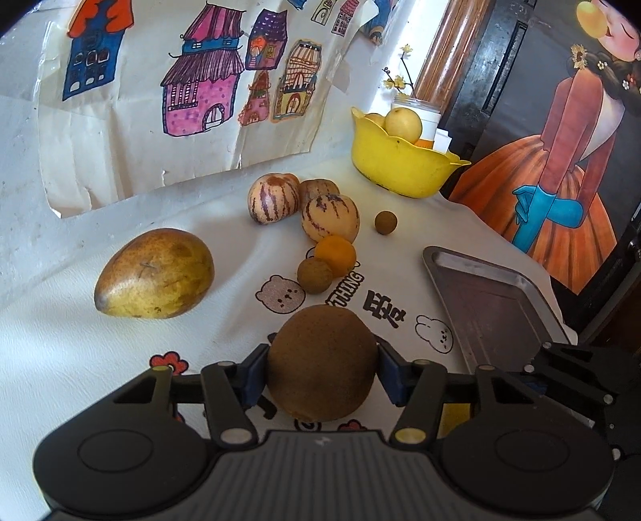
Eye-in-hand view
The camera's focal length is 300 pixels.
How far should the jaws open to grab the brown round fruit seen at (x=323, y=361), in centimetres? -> 4.9 centimetres
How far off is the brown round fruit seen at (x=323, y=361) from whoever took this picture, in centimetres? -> 12.1 centimetres
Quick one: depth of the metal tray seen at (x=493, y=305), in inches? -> 11.9 inches
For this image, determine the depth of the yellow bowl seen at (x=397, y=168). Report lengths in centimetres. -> 41.3 centimetres
